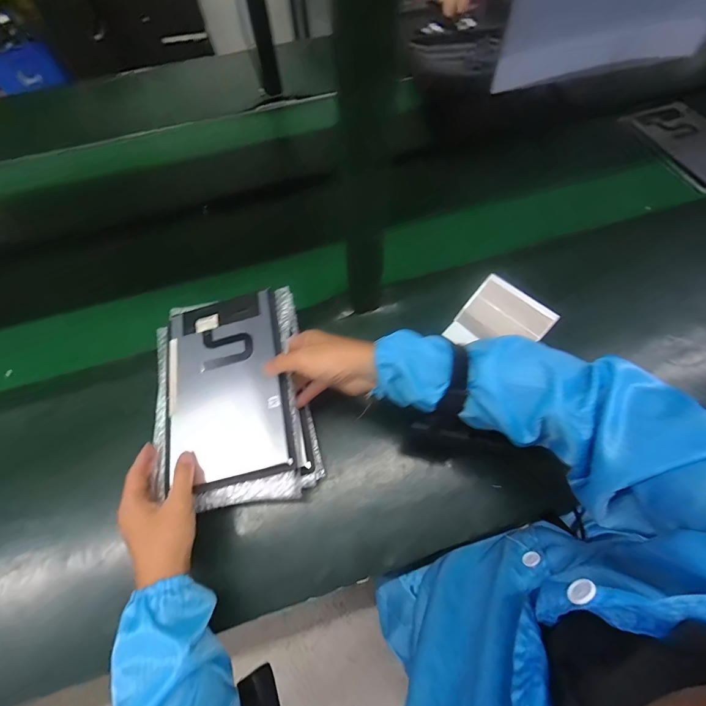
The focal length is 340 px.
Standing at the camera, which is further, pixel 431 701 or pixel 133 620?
pixel 133 620

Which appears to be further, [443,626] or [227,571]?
[227,571]

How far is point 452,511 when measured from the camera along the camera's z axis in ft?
1.386

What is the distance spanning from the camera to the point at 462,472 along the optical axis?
441 millimetres

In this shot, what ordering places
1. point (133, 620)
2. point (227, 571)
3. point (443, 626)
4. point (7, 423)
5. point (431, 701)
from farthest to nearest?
point (7, 423) → point (227, 571) → point (443, 626) → point (133, 620) → point (431, 701)

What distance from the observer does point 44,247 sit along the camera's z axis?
1.795 ft

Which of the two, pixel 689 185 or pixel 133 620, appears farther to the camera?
pixel 689 185

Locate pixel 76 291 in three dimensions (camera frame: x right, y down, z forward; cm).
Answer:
(-46.2, -10.3, 57.1)

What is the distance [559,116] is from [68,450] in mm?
1220

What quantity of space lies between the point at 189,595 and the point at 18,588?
270mm

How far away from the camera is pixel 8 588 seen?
0.420 m

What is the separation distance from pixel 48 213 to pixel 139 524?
507 millimetres

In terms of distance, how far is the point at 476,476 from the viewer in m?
0.439

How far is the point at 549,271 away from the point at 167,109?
1556 millimetres

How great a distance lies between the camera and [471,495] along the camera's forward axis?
430 mm

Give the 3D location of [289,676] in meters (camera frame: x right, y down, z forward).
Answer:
(-0.166, 0.840, 0.890)

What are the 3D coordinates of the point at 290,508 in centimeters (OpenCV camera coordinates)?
(-7.9, 19.8, 43.8)

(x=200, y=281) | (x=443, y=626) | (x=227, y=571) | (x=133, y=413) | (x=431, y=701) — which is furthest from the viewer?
(x=200, y=281)

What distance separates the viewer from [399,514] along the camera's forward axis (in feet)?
1.365

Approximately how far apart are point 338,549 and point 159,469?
0.238m

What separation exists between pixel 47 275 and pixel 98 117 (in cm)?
127.4

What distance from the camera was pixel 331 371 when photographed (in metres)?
0.373

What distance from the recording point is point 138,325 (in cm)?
61.0
